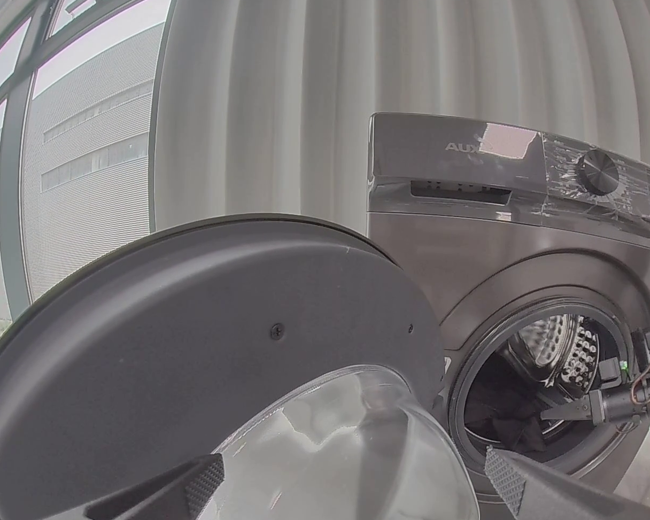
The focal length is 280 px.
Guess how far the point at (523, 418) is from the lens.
16.7 inches

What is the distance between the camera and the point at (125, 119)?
42.4 inches

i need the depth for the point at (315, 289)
5.2 inches

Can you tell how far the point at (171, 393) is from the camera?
3.3 inches

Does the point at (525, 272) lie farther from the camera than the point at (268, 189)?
no

